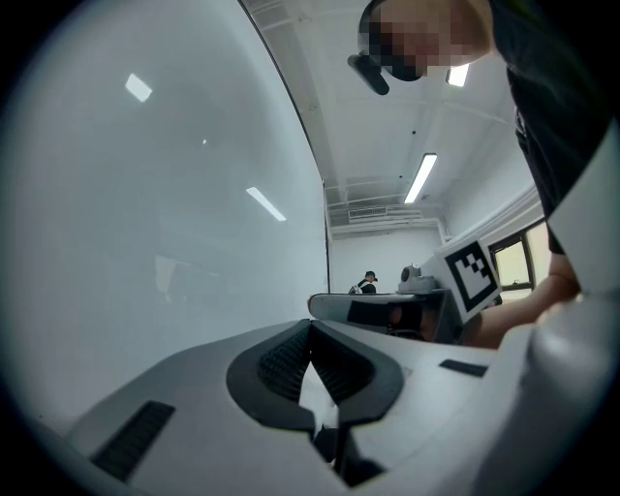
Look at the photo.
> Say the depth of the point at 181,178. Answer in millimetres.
Approximately 71mm.
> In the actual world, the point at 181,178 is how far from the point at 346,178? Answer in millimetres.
Approximately 3449mm.
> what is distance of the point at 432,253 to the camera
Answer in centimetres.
Approximately 333.3cm.
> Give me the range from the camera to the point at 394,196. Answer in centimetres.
Approximately 315.2cm.
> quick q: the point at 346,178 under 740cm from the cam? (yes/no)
Yes.
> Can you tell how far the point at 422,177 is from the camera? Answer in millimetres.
Approximately 1945mm.
